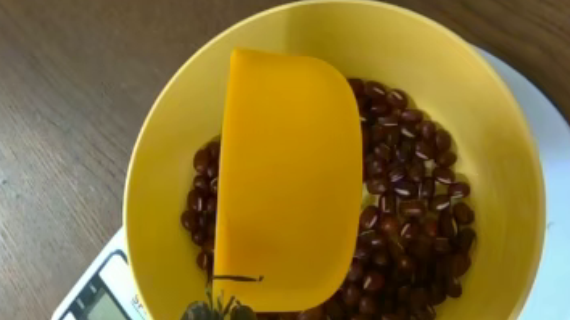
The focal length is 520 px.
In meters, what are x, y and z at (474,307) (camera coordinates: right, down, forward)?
(0.053, 0.042, 0.157)

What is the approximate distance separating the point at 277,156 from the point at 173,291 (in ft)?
0.254

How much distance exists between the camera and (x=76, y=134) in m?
0.281

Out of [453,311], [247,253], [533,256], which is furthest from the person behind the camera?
[453,311]

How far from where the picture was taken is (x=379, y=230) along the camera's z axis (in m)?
0.177

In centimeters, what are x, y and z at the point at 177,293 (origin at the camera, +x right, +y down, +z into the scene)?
(-3.5, 4.3, 16.8)

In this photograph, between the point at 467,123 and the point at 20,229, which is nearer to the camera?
the point at 467,123

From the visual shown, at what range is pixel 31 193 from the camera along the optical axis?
0.283 meters

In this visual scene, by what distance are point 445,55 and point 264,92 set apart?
0.063 meters

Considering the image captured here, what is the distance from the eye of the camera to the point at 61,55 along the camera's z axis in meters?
0.296

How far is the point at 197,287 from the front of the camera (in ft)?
0.574

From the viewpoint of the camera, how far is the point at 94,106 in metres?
0.282

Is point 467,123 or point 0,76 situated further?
point 0,76

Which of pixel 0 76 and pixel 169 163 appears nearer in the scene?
pixel 169 163

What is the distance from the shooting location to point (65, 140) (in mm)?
283

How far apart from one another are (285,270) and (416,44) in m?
0.083

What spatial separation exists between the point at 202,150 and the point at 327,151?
8.0cm

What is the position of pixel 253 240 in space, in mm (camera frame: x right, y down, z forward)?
(-7, 17, 109)

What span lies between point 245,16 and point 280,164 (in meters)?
0.171

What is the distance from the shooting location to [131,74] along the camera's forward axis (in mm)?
279

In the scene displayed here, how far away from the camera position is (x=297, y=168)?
0.114 m

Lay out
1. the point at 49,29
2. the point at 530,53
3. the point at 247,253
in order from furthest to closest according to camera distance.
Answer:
the point at 49,29, the point at 530,53, the point at 247,253

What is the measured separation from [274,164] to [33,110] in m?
0.236
